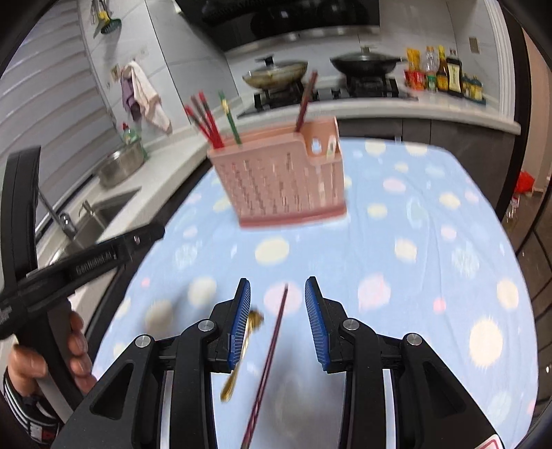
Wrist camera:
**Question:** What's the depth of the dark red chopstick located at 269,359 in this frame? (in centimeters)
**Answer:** Looks like 20.4 centimeters.

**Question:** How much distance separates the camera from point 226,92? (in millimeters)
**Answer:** 1008 millimeters, roughly.

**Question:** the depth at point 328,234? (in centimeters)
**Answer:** The camera is 31.1 centimeters from point 328,234.

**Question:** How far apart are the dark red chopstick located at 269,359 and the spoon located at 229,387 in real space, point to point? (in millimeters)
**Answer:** Close to 57 millimeters.

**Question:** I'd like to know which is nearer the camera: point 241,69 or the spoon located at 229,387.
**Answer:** The spoon located at 229,387, by the look of it.

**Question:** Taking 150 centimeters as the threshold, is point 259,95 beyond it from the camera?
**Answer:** nope

